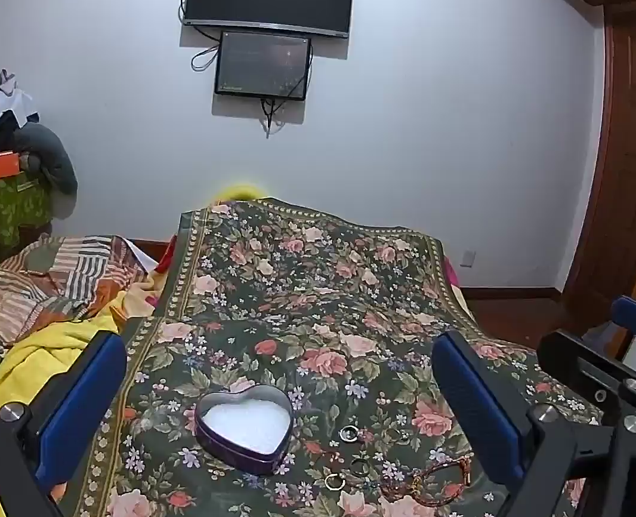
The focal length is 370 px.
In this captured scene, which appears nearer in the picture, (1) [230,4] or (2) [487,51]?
(1) [230,4]

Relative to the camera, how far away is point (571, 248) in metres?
2.00

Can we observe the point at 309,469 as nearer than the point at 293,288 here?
Yes

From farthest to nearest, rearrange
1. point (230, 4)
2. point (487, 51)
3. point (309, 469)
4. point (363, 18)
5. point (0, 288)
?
1. point (487, 51)
2. point (363, 18)
3. point (230, 4)
4. point (0, 288)
5. point (309, 469)

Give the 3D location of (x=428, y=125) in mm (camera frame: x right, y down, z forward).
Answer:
(545, -628, 1640)

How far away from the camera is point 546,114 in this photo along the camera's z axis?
5.579ft

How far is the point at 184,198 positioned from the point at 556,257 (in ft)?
7.52

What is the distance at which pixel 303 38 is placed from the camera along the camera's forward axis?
4.413 feet

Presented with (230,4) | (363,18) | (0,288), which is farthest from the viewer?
(363,18)

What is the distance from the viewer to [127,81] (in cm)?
135.5

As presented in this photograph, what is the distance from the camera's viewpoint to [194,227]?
81.6 cm

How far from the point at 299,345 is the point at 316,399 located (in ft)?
0.28

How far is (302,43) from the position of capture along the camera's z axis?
4.430ft

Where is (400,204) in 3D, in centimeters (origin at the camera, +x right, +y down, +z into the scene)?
(40.9, -26.2, 177.7)

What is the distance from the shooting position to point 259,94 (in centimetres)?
141.4

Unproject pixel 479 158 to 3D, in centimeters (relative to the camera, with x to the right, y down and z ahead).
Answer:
(85.6, -50.2, 174.1)

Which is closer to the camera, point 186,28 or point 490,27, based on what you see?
point 186,28

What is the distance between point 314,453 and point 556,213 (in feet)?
7.42

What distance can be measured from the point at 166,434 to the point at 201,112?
146.5 centimetres

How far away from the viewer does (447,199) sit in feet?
5.93

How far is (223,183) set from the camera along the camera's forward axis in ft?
5.30

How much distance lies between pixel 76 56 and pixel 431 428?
1.90m

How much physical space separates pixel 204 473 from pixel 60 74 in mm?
1828
